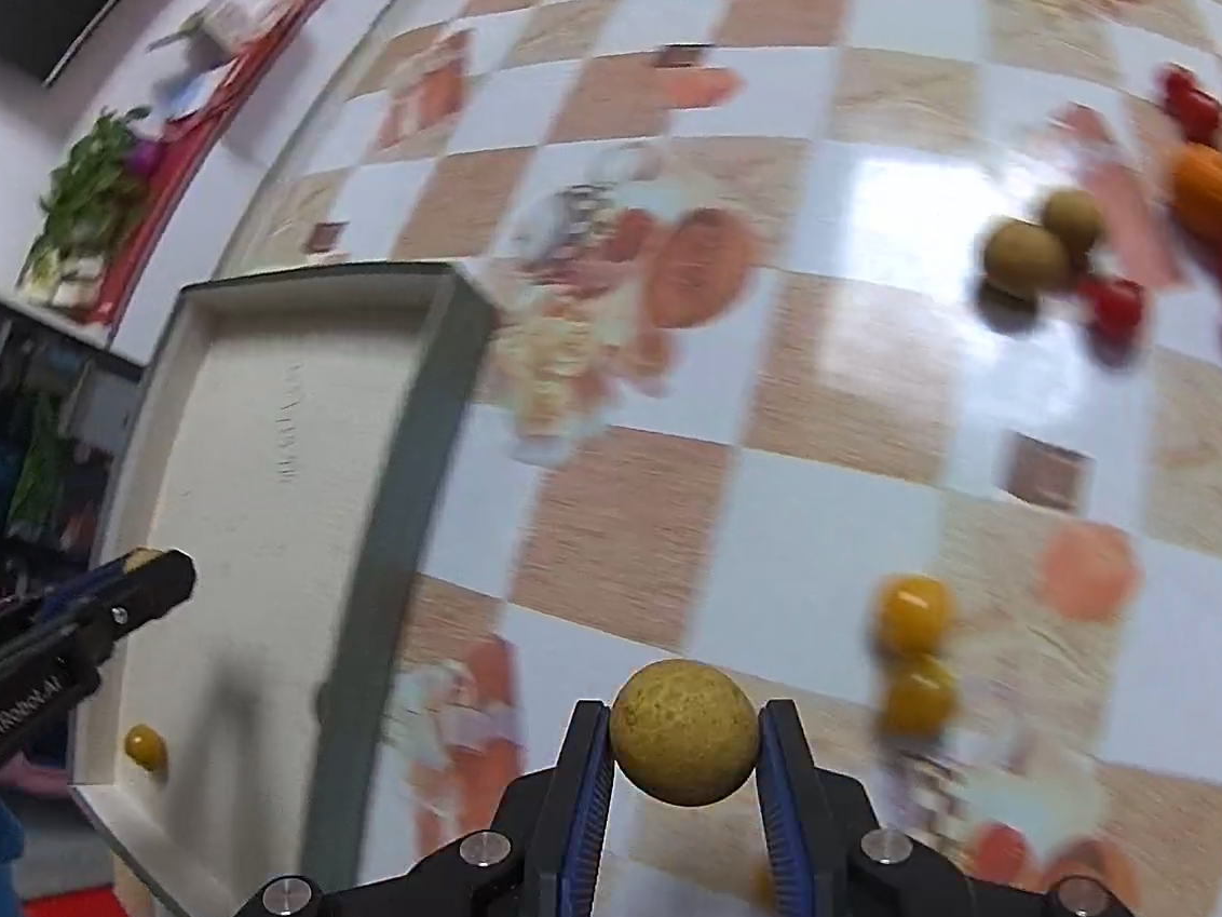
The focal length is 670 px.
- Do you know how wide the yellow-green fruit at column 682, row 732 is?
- 1.0 inches
